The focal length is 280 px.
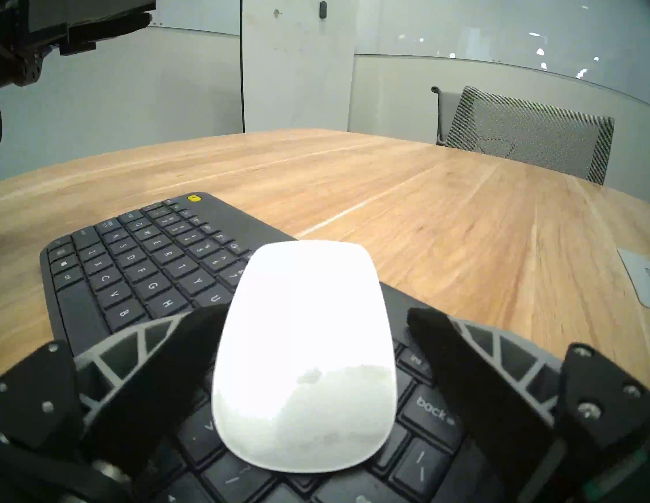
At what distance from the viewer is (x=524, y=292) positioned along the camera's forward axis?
7.23 inches

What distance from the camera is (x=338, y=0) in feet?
6.520

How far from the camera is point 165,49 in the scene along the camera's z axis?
4.750 feet

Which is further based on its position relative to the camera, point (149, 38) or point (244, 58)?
point (244, 58)

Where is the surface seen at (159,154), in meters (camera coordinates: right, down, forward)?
(-0.303, -0.175, 0.473)

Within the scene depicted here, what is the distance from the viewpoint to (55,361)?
0.053 meters

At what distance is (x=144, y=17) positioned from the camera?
0.196 meters

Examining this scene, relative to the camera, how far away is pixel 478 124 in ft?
2.592

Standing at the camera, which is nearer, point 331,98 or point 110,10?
point 110,10

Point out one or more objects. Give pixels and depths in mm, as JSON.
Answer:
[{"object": "keyboard", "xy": [134, 271], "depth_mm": 144}, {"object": "mouse", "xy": [305, 355], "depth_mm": 85}]

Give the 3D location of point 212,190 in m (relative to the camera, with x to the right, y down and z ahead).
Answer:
(-0.131, -0.072, 0.317)

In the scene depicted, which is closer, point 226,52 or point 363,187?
point 363,187

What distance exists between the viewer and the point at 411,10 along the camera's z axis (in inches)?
83.23

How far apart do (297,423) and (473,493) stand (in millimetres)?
55

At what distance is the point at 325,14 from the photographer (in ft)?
6.408

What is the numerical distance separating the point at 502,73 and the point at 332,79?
4.622 ft

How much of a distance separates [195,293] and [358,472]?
0.103m

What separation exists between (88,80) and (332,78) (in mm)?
1873
